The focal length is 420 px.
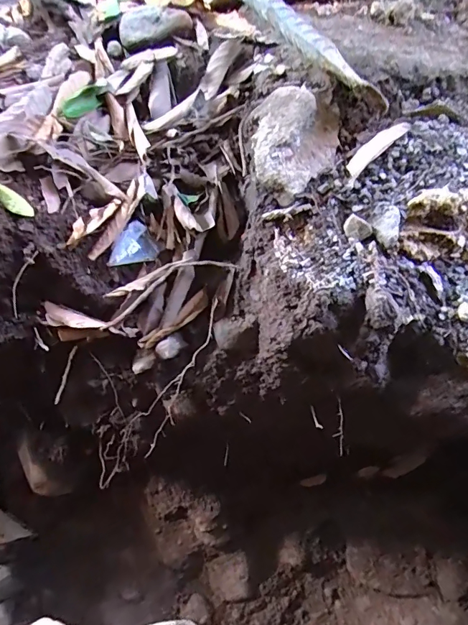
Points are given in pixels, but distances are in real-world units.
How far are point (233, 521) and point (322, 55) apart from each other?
786 millimetres

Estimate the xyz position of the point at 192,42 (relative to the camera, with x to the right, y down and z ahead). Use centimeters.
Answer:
(-5.7, -36.4, 56.4)

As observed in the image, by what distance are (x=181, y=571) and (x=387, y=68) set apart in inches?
36.36

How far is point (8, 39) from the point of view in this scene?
54.7 centimetres

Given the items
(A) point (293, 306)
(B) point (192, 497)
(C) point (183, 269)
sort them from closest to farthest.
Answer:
(A) point (293, 306), (C) point (183, 269), (B) point (192, 497)

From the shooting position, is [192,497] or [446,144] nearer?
[446,144]

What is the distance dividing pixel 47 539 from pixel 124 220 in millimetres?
816

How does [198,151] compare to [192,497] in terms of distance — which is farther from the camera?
[192,497]

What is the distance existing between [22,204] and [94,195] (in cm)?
8.3

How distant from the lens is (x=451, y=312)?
44.2 cm

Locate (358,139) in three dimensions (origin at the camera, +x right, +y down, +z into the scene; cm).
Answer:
(13.8, -19.1, 46.4)

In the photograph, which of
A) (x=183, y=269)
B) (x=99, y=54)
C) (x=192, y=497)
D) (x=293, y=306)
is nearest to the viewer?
(x=293, y=306)

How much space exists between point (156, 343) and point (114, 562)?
0.64 m

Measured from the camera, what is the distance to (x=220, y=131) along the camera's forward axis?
51.9cm

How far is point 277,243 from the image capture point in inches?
17.61

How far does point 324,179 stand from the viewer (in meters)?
0.45

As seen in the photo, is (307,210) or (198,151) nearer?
(307,210)

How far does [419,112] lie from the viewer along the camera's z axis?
0.46 m

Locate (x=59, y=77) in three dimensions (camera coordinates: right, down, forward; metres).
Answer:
(-0.217, -0.292, 0.520)

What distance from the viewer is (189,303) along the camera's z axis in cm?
50.7

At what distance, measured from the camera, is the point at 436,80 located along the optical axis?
0.47 m

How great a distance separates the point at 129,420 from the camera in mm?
600

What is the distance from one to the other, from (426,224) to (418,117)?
12.3 centimetres
